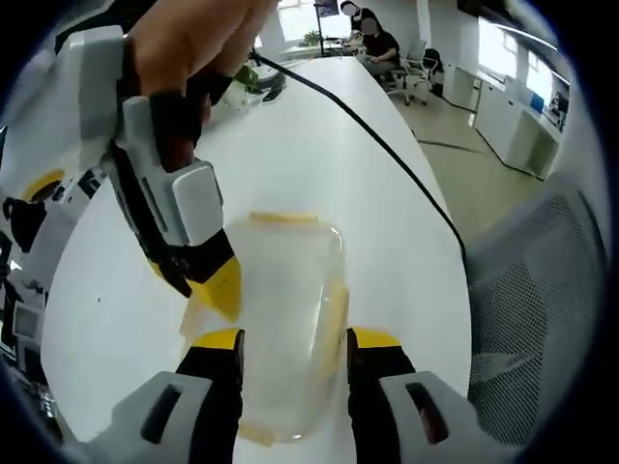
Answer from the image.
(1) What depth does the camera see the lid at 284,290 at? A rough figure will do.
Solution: 8 inches
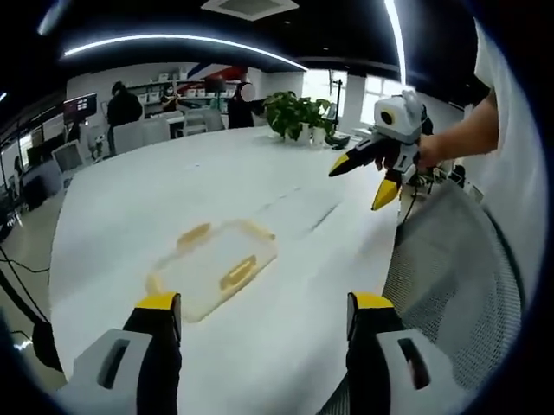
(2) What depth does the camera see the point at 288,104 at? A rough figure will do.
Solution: 32 inches
